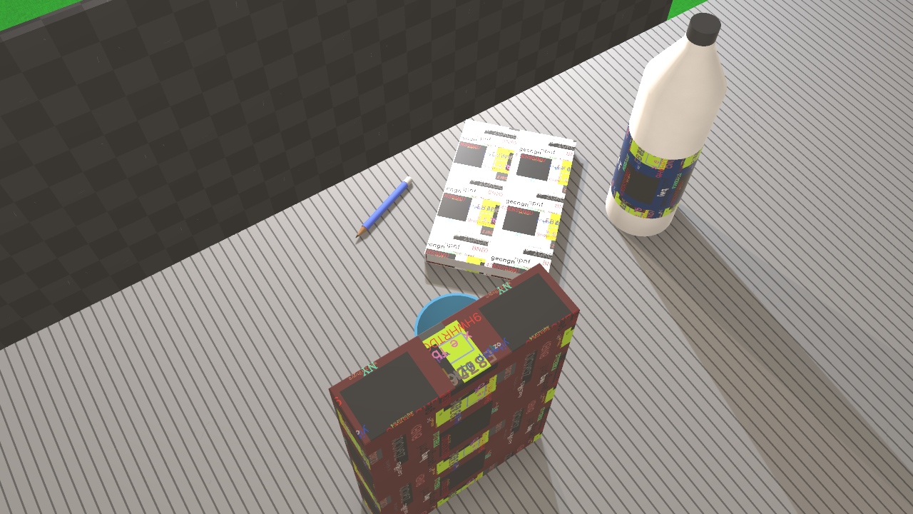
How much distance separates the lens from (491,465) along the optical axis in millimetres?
841

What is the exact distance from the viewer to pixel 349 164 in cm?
155.7

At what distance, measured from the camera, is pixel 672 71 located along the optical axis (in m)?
0.816

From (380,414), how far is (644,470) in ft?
1.306

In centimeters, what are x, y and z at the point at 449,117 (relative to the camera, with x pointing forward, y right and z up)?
(163.1, -1.4, 28.3)

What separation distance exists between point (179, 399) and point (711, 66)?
673 mm

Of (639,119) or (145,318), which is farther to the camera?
(145,318)

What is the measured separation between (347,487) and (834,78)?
0.900m

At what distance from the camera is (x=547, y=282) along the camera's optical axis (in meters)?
0.644

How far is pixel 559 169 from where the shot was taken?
1054 mm

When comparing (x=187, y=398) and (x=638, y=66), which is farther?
(x=638, y=66)

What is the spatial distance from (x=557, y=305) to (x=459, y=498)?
1.024ft

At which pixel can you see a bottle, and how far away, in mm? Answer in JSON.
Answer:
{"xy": [667, 130], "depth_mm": 856}

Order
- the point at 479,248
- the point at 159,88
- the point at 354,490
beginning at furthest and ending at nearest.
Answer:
the point at 159,88 → the point at 479,248 → the point at 354,490

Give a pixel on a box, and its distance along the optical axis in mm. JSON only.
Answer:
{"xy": [456, 396], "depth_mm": 611}

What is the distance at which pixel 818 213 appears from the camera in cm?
104.8

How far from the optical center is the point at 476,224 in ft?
3.299

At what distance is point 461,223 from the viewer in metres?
1.006

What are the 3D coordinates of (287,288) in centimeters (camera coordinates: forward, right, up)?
(97.6, -20.5, -3.9)
